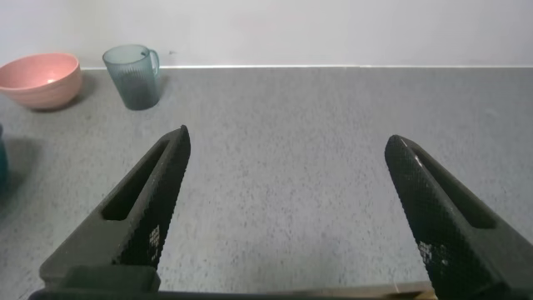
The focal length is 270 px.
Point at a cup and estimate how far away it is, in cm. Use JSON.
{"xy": [132, 76], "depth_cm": 50.8}
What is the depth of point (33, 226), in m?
0.373
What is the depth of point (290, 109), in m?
0.584
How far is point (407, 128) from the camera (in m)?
0.551
